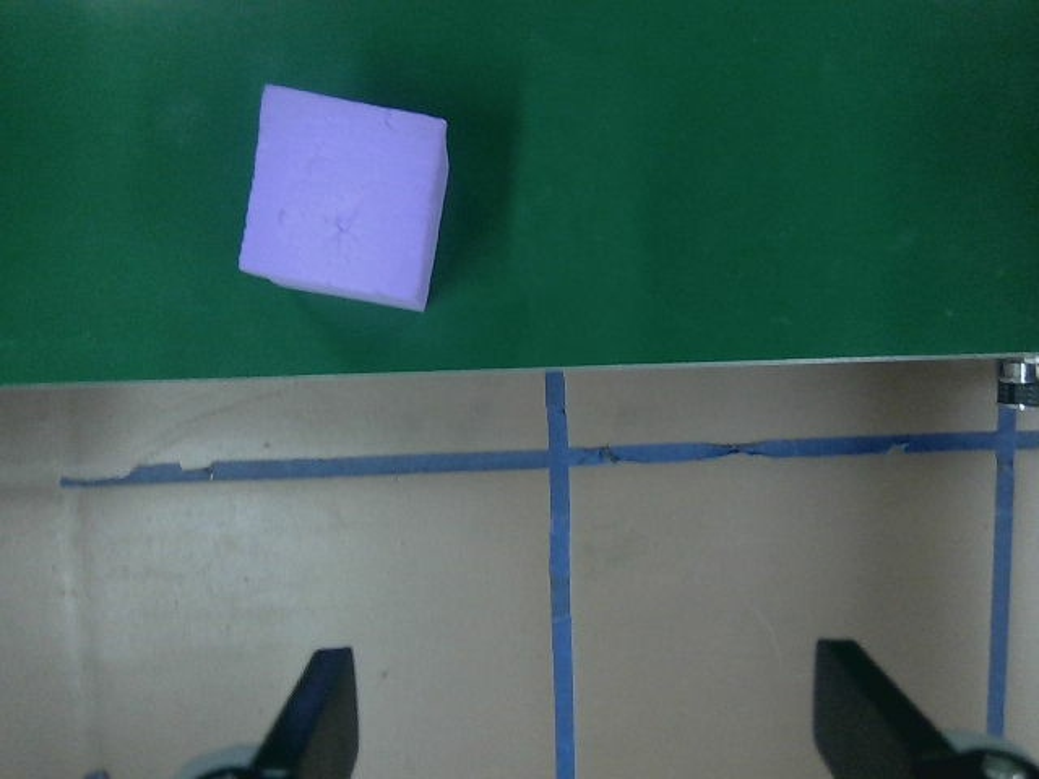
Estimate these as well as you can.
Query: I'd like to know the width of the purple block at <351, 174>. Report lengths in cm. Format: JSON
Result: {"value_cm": 6.3}
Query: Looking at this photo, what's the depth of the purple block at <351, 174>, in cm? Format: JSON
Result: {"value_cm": 25.3}
